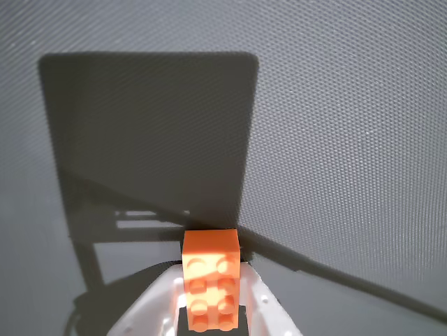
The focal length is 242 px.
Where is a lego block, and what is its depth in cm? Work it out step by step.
Location: (210, 287)
Edge pixels: (184, 281), (239, 279)
Size in pixels = √((239 - 184)² + (281 - 279)²) = 55 px
Physical size ≈ 1.9 cm
Depth = focal length × physical size / size in pixels = 242 × 1.9 / 55 = 8.4 cm
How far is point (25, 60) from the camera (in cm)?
6.9
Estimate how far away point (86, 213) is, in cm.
8.8
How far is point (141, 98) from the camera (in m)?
0.07
